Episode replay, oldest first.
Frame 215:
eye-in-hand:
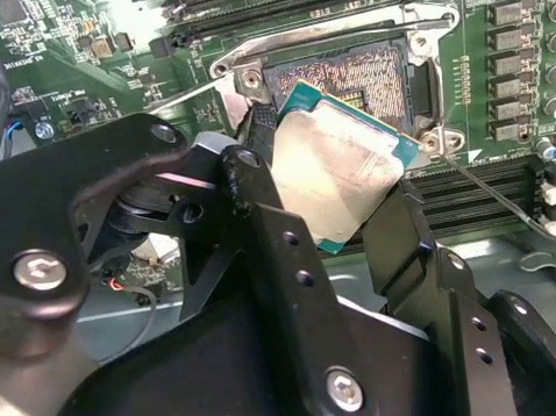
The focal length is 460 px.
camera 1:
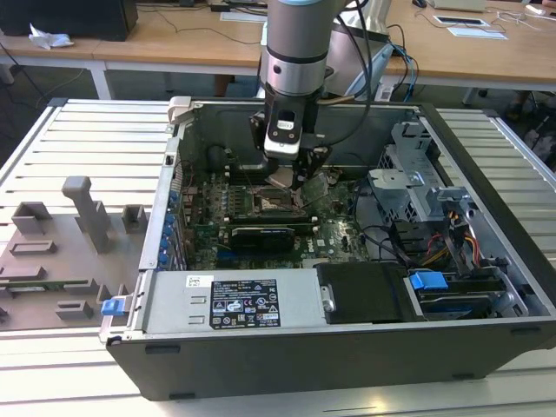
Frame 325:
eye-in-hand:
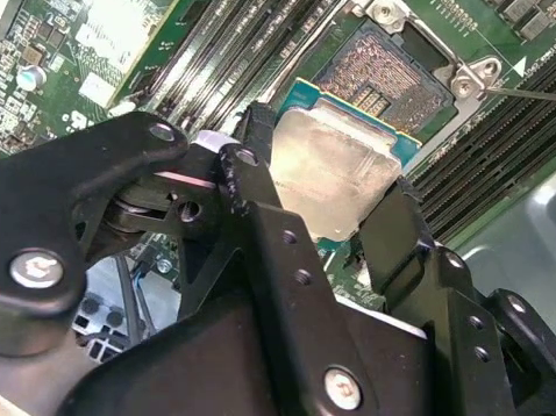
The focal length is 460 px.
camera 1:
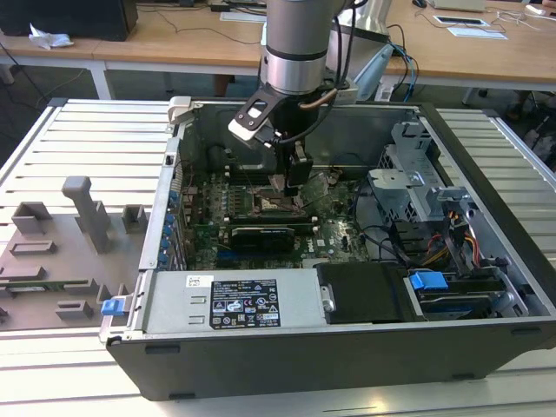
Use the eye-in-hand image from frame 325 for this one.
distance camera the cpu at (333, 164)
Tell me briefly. It's roughly 5.5 in from the lens.
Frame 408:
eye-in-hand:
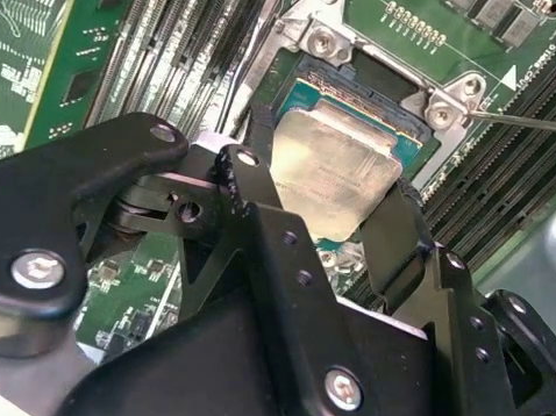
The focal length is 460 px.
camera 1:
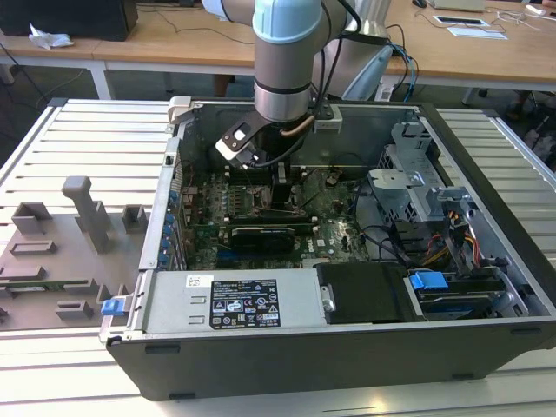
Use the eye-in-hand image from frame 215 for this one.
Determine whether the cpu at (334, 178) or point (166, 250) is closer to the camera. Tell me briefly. It's the cpu at (334, 178).
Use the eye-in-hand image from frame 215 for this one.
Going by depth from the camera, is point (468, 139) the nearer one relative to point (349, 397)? nope
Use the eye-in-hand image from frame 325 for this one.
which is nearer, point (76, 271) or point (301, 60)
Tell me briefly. Point (76, 271) is the nearer one.
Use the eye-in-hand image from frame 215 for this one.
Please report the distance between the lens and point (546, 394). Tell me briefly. Roughly 3.7 in.
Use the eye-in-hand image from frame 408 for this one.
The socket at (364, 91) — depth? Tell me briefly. About 5.8 in from the camera.
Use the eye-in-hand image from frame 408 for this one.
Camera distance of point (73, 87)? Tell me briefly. Looks like 5.2 in.
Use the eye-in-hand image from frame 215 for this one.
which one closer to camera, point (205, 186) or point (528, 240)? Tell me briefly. Going with point (205, 186).
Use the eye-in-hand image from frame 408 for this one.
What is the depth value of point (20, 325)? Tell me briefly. Maybe 2.3 in.
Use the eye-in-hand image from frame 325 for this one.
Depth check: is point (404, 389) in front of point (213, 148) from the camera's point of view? yep
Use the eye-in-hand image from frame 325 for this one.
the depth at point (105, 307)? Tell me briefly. Maybe 11.6 in.
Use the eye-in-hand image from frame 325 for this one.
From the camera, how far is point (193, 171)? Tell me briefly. Its depth is about 4.2 in.
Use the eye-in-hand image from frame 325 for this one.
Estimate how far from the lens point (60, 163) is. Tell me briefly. It's about 3.2 in away.
